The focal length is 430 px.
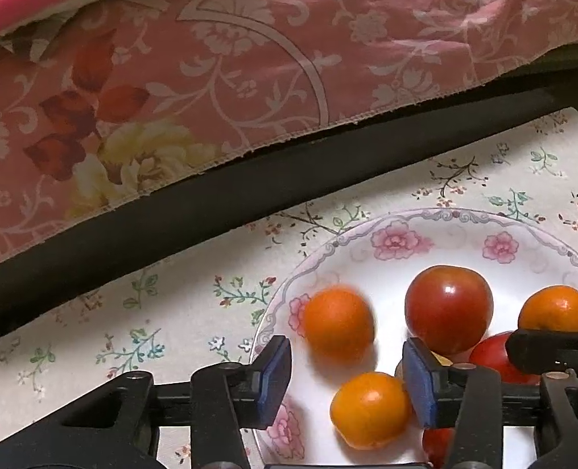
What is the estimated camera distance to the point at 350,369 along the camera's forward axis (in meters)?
0.193

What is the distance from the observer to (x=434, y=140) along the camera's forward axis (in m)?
0.285

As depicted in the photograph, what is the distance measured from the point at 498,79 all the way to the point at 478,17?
52 millimetres

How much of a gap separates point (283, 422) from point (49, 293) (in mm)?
191

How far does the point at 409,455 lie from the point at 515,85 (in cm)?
26.5

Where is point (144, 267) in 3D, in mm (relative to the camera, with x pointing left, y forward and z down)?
(98, 276, 21)

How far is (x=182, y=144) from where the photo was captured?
232 millimetres

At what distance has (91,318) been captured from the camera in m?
0.251

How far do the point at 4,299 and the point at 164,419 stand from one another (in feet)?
0.759

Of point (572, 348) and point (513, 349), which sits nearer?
point (572, 348)

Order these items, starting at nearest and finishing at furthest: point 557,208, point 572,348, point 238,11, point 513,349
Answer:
1. point 572,348
2. point 513,349
3. point 238,11
4. point 557,208

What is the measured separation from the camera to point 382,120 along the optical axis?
0.854 feet

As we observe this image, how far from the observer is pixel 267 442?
0.504 feet

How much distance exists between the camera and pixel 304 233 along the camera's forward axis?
0.269 m

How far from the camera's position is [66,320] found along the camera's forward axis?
0.252 metres

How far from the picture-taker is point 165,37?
208 millimetres

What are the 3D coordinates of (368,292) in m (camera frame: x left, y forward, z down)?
(-0.041, 0.217, 0.030)

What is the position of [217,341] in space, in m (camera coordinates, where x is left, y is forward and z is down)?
(0.041, 0.228, 0.059)

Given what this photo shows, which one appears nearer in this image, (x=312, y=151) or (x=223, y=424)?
(x=223, y=424)

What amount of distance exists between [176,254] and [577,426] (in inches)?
9.70

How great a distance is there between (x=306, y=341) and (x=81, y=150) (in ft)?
0.528

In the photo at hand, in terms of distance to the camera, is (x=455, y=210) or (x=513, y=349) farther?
(x=455, y=210)

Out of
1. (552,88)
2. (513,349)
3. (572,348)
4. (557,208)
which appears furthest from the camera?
(552,88)
